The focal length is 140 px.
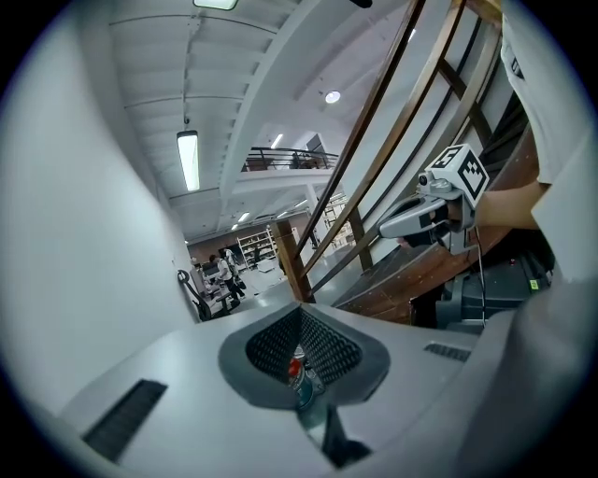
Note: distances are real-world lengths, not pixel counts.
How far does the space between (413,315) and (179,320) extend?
194.7 centimetres

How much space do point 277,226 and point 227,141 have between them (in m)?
1.434

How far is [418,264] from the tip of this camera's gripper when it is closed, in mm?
817

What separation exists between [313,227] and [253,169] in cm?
336.4

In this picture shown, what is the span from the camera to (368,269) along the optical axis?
88.22 inches

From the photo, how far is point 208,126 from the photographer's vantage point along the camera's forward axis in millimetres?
1185

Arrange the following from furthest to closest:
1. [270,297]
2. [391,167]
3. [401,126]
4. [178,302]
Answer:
[270,297] → [391,167] → [178,302] → [401,126]

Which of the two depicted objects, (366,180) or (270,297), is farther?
(270,297)

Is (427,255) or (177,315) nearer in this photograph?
(427,255)

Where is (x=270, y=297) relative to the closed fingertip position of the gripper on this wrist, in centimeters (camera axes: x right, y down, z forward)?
(-60.5, 123.4, 269.0)

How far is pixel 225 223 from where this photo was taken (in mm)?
5151

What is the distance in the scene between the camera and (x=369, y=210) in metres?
2.043

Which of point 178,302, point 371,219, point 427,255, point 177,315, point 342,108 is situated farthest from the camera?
point 342,108

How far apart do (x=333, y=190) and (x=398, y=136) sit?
0.470m

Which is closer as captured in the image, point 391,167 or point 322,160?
point 391,167

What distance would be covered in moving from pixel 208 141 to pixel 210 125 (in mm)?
277

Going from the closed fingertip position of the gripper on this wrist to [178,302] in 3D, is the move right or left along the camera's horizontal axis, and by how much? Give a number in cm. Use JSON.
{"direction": "left", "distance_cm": 133.5}

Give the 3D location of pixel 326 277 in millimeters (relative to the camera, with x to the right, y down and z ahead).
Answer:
(222, 334, 1097)

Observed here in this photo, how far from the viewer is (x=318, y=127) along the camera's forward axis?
4396 millimetres

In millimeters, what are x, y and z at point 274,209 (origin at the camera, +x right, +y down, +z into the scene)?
(-994, -1082, 5580)

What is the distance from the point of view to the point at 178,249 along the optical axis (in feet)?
6.900

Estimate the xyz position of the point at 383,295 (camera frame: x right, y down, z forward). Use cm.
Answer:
(57.0, 40.0, 82.9)

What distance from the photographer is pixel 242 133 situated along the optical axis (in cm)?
130.8

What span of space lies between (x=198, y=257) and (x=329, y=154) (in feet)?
22.677

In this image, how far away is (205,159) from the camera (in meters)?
1.710

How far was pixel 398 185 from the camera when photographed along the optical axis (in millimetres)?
1614

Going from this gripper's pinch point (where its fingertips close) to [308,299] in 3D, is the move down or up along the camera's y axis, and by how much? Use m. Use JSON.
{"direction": "down", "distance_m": 0.626}
